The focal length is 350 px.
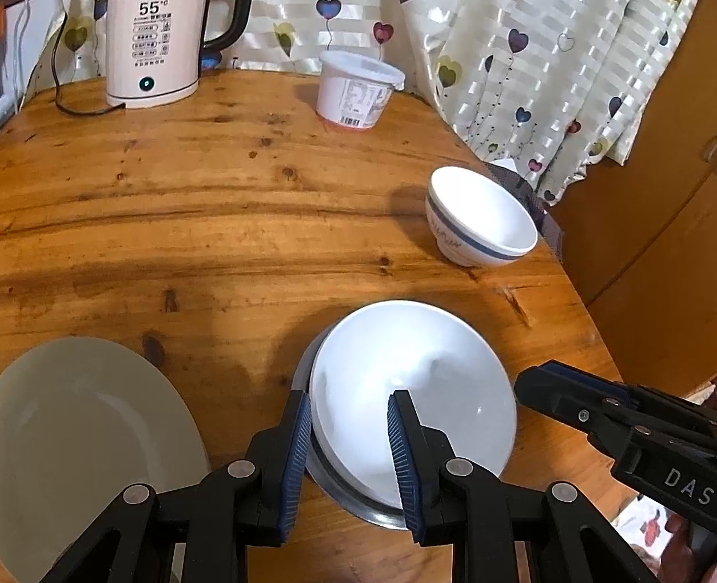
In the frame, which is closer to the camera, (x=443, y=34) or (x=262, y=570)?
(x=262, y=570)

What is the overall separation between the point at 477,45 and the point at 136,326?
2.485 feet

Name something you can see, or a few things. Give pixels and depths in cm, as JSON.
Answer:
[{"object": "table", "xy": [176, 213], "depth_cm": 26.6}, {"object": "steel dish", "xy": [365, 506], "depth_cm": 13.2}, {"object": "white bowl", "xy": [405, 368], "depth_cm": 17.0}]

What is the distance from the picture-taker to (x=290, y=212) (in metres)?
0.305

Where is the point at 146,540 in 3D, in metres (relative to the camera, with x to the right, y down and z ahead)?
(-0.042, 0.049, 0.047)

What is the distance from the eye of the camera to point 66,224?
0.223 m

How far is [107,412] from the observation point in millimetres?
139

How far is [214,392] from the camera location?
0.626 ft

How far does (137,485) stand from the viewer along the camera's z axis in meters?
0.062

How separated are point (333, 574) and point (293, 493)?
0.399 feet

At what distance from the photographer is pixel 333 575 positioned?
5.69 inches

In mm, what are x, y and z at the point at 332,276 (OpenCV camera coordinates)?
(-20, -12, 273)

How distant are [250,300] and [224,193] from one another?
121 millimetres

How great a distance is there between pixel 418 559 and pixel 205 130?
45.4 cm

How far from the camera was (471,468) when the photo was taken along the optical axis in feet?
0.245

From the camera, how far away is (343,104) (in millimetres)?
414

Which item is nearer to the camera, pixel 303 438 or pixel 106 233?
pixel 303 438

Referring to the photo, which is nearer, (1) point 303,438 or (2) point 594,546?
(2) point 594,546
